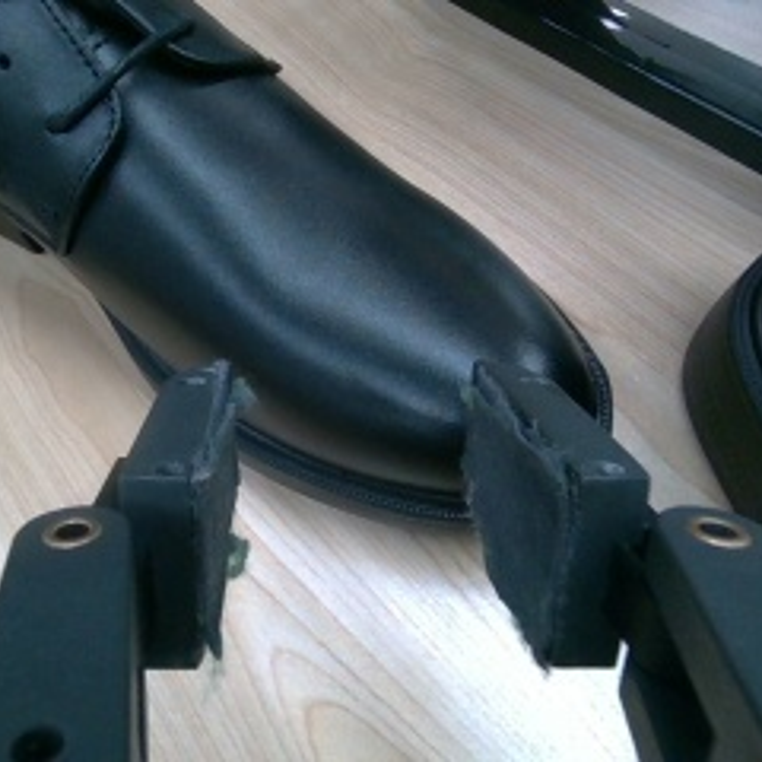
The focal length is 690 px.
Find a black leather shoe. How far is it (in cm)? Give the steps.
Position in the image: (93, 122)
Endpoints: (120, 327), (302, 104)
Span in the image = sqrt((302 - 120)**2 + (327 - 104)**2) = 288 px
Physical span ~ 7.7 cm
Depth = focal length * physical span / span in the image = 690 * 7.7 / 288 = 18.4 cm
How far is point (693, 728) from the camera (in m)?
0.06
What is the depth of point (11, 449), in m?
0.21
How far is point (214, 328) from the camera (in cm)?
16.6
